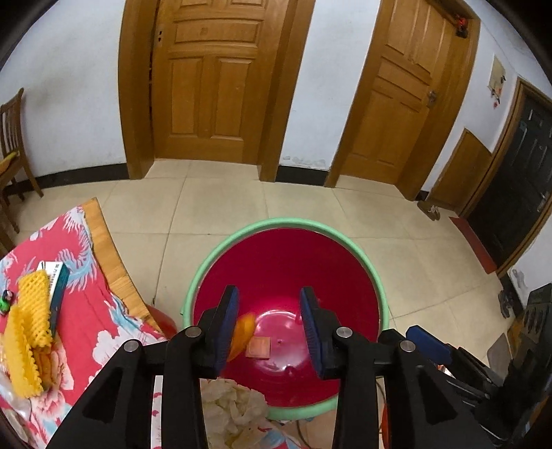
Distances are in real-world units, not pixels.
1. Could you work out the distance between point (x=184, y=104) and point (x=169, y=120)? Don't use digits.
One hundred fifty-eight millimetres
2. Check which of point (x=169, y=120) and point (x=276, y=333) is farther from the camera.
Point (x=169, y=120)
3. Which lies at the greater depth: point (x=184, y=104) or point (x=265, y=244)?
Point (x=184, y=104)
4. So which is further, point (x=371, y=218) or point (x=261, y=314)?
Point (x=371, y=218)
